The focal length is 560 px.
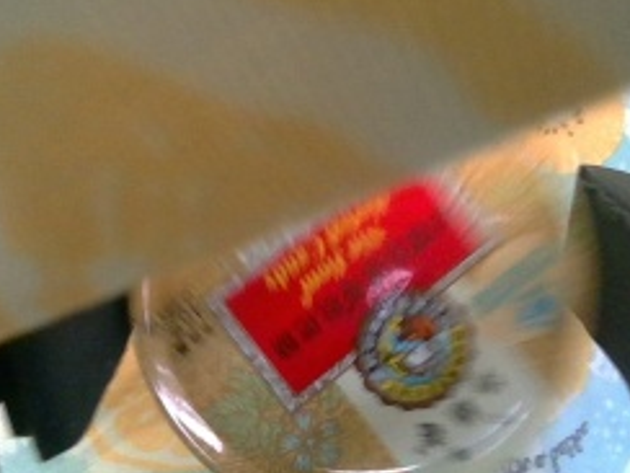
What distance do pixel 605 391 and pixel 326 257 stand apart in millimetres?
95

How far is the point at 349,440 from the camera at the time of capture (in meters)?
0.072

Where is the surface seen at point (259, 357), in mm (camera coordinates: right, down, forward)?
(-7, 16, 73)

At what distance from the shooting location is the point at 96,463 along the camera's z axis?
110mm

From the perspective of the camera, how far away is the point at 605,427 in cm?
12.8

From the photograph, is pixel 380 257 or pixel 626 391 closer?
pixel 380 257

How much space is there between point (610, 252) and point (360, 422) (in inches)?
1.75

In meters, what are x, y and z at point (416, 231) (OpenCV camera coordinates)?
(0.013, -0.001, 0.074)

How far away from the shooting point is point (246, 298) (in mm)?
74

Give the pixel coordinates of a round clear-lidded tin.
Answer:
(352,376)

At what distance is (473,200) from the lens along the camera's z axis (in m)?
0.075

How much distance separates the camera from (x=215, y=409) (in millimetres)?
73

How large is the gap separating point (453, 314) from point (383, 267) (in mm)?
11

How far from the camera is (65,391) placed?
69 millimetres

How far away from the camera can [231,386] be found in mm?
73

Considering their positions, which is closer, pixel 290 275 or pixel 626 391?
pixel 290 275
